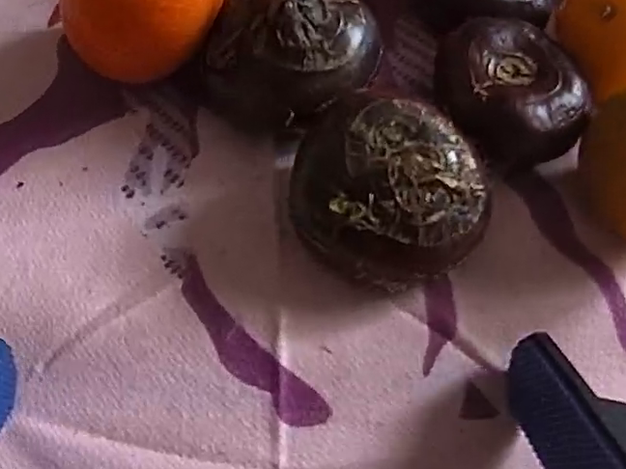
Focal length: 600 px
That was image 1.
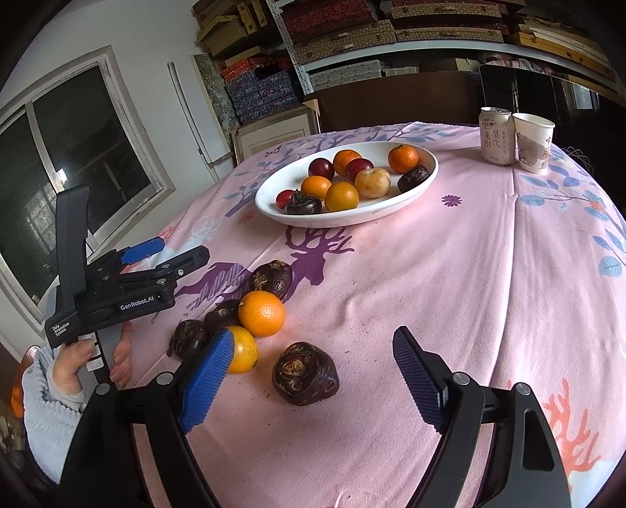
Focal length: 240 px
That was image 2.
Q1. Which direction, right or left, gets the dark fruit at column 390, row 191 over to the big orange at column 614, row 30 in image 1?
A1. right

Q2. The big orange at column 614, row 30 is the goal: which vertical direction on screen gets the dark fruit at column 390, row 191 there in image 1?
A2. up

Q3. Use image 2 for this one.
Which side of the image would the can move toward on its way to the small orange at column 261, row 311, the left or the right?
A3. left

